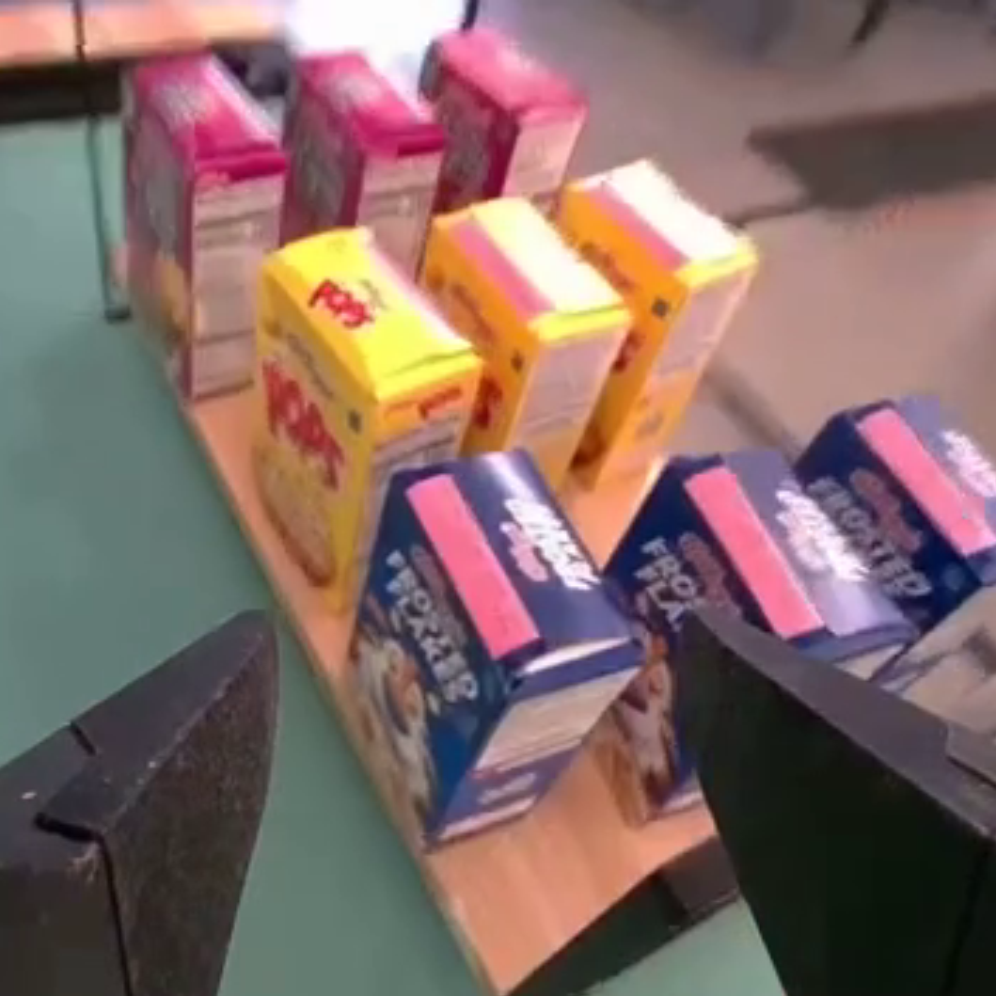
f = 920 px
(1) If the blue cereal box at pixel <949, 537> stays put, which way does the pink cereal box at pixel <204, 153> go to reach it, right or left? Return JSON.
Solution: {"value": "right"}
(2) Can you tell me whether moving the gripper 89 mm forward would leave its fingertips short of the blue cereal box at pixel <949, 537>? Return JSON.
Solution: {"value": true}
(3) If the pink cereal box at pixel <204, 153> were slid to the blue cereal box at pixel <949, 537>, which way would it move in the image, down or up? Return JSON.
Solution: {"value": "down"}
